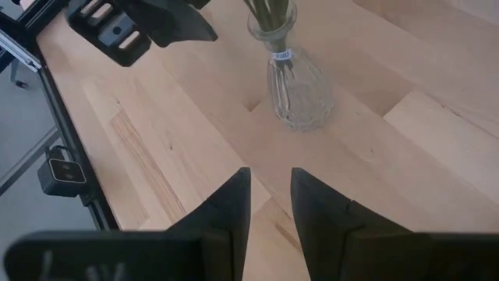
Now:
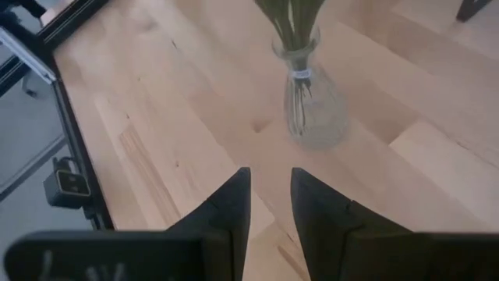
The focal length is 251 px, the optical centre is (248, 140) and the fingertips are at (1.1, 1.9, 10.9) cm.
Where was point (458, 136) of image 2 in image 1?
[453, 104]
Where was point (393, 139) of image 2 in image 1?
[388, 110]
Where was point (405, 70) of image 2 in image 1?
[397, 38]
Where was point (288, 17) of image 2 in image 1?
out of view
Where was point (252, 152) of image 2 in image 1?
[246, 133]
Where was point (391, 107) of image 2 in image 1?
[384, 78]
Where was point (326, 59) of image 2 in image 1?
[308, 33]
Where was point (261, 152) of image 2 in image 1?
[255, 132]
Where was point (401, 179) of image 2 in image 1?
[396, 151]
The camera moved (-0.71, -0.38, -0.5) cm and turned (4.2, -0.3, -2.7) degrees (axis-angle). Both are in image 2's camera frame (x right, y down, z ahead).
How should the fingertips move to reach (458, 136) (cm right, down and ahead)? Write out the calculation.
In image 1: (453, 104)
Lens distortion: small
Without the rotation = (453, 104) rotated by (-4.2, 0.3, 2.7) degrees = (455, 132)
Parallax in y = 132 - 136 = -4 px, too small to triangulate
Depth: about 24.6 cm
Right of the camera: about 20.9 cm
Down from the camera: about -0.4 cm
Offset = (right, down, depth) - fingertips = (20.9, -0.4, 24.6) - (1.1, 1.9, 10.9) = (19.8, -2.3, 13.7) cm
Would closing now pinch that exact spot? no
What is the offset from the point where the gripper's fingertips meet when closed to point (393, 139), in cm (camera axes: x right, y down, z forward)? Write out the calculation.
In image 1: (388, 110)
Lens distortion: small
Without the rotation = (388, 110) rotated by (-4.2, 0.3, 2.7) degrees = (390, 135)
Parallax in y = 135 - 139 = -4 px, too small to triangulate
Depth: about 26.5 cm
Right of the camera = (x - centre x) * depth / focal length = (393 - 248) * 26.5 / 251 = 15.3 cm
Down from the camera = (y - centre y) * depth / focal length = (139 - 140) * 26.5 / 251 = -0.1 cm
Offset = (right, down, depth) - fingertips = (15.3, -0.1, 26.5) - (1.1, 1.9, 10.9) = (14.2, -2.0, 15.6) cm
Would closing now pinch that exact spot? no
